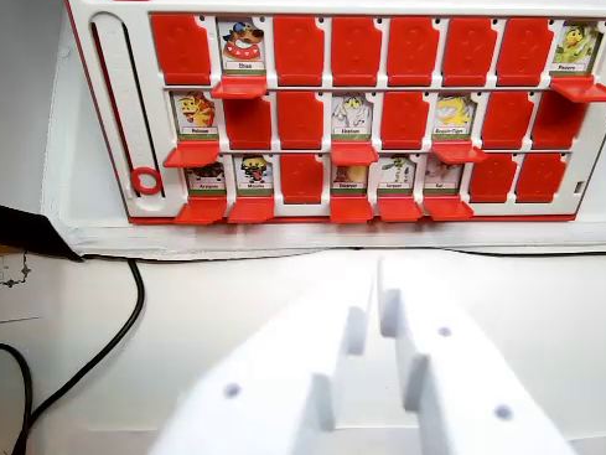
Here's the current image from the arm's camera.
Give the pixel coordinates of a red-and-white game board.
(352, 104)
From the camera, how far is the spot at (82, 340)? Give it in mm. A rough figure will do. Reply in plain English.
Depth: 302 millimetres.
